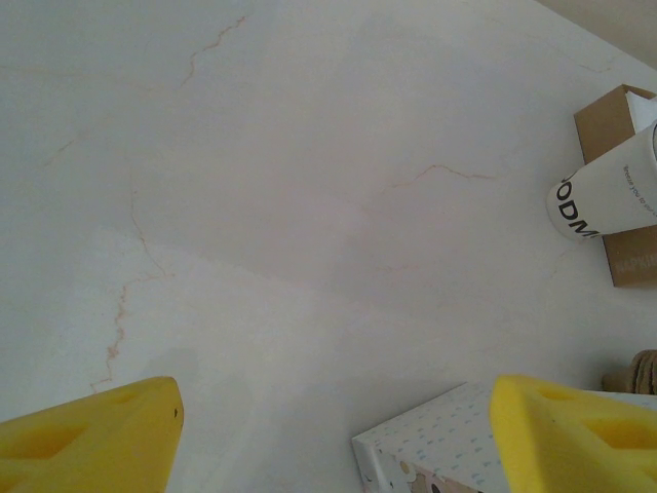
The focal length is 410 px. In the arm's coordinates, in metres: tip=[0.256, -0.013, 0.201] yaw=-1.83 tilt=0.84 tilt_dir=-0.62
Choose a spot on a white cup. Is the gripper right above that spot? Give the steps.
White cup: pixel (608, 197)
Where the gripper would land: (229, 388)
Error right in the picture ~ 0.300 m
Error up in the picture ~ 0.152 m
Picture right, in the arm's axes = (cos(yaw), sin(yaw)) = (cos(-1.83), sin(-1.83)) = (-0.256, -0.967)
Picture up, in the arm's axes = (-sin(yaw), cos(yaw)) = (0.967, -0.256)
Move = error right * picture right + error up * picture up = 0.300 * (-0.256, -0.967) + 0.152 * (0.967, -0.256) = (0.070, -0.329) m
Goal = tip + move = (0.256, -0.013) + (0.070, -0.329) = (0.326, -0.342) m
Length of the move = sqrt(0.070**2 + (-0.329)**2) = 0.336 m
Lined up (within 0.02 m)? 0.336 >= 0.02, so no
